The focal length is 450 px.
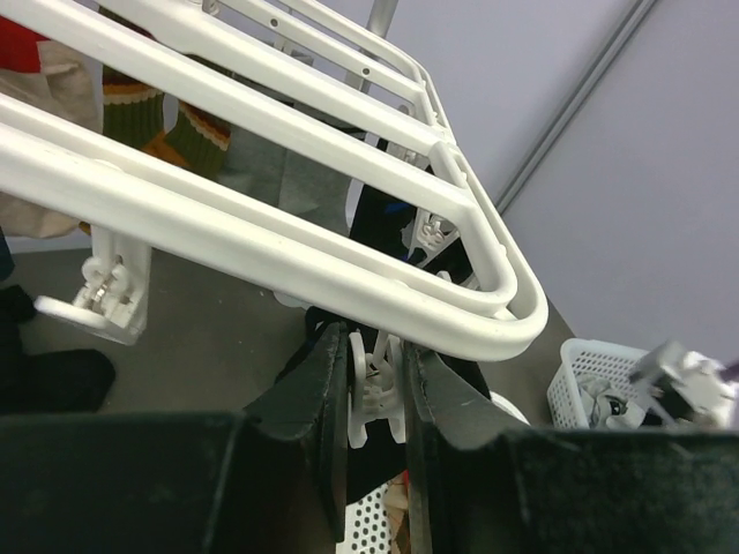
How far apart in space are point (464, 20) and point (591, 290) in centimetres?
53.3

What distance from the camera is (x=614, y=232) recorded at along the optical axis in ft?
2.64

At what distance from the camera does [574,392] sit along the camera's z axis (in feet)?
2.03

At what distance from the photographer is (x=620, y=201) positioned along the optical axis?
2.587 ft

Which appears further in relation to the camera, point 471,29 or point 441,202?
point 471,29

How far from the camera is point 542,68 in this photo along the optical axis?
2.488 ft

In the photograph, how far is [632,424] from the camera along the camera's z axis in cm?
63.4

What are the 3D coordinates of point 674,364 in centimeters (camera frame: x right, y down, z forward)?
(15.6, 4.5, 23.3)

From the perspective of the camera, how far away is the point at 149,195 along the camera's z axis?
0.311 feet

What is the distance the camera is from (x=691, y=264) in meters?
0.70

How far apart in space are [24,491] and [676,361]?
27.4 centimetres

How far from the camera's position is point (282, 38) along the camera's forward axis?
0.32 m

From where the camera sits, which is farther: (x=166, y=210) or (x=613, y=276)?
(x=613, y=276)

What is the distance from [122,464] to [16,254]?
0.73m

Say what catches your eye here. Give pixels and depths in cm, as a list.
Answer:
- clip (372, 387): 14.0 cm

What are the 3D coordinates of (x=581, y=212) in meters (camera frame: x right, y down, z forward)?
(0.394, -0.124, 0.859)

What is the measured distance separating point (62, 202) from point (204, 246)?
0.03 meters

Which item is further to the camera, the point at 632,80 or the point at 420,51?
the point at 632,80
